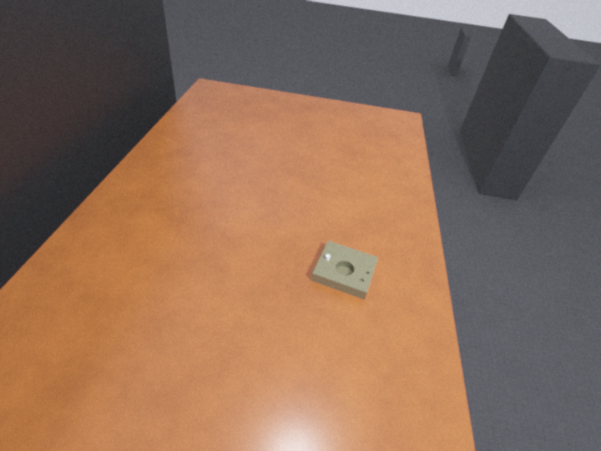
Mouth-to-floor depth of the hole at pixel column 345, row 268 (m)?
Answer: 0.012 metres
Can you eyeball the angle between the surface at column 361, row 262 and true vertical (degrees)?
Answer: 90°
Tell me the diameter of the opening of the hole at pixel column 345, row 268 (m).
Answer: 0.027 metres
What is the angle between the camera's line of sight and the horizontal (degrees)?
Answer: 43°
